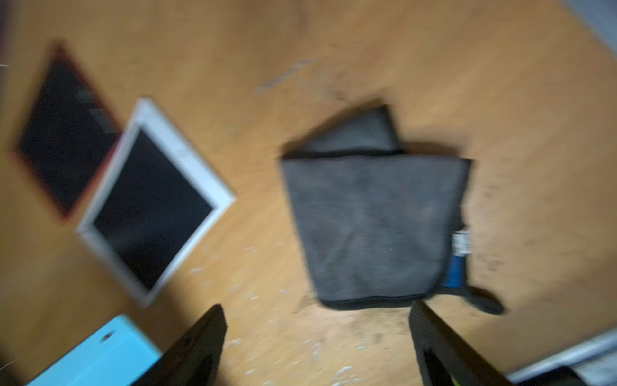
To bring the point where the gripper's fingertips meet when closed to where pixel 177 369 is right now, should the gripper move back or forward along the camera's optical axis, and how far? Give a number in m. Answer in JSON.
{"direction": "back", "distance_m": 0.030}

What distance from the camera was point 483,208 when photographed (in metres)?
0.19

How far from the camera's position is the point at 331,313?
26.0cm

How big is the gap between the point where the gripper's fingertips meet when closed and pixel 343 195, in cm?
11.9

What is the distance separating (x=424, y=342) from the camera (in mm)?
88

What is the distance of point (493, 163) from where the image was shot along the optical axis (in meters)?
0.18

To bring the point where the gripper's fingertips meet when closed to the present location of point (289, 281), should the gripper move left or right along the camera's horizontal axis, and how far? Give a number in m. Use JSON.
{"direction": "left", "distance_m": 0.025}

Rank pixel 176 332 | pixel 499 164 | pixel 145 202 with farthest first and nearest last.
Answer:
1. pixel 176 332
2. pixel 145 202
3. pixel 499 164

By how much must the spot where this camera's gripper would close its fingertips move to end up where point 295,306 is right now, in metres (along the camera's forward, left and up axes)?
(0.177, 0.017, -0.084)

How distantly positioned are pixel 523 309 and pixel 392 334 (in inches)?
4.88

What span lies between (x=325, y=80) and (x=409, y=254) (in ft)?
0.56

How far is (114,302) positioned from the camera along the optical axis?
1.255 ft

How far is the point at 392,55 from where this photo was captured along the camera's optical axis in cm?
18.6

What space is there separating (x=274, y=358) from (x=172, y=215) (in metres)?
0.23

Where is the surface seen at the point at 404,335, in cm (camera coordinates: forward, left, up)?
(24.0, -10.6, -14.8)

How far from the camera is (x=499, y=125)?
17.5cm

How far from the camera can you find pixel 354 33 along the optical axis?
19.0 cm

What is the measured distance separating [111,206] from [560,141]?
52.0 centimetres

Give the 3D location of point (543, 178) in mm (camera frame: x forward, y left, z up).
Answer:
(174, -190, 11)

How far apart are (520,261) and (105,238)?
0.54 m

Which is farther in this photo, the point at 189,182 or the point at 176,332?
the point at 176,332

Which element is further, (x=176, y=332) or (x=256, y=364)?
(x=176, y=332)

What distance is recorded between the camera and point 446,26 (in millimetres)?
171

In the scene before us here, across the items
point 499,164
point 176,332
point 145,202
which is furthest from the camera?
point 176,332

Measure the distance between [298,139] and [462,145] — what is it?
0.15 m

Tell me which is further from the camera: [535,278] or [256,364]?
[256,364]

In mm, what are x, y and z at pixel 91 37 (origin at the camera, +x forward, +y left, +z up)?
(272, 275, 182)
